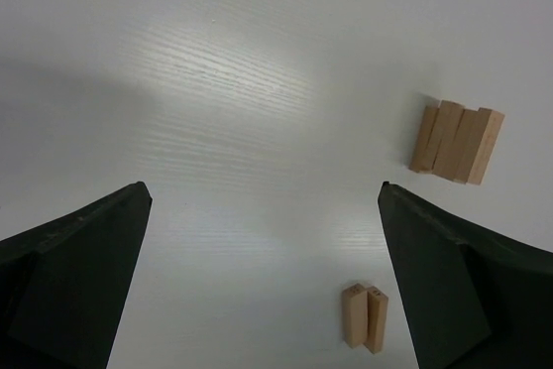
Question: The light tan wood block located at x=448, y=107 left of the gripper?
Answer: Nope

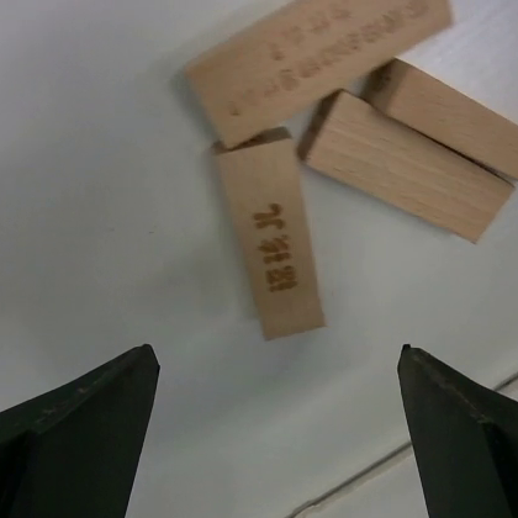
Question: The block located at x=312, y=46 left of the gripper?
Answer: Nope

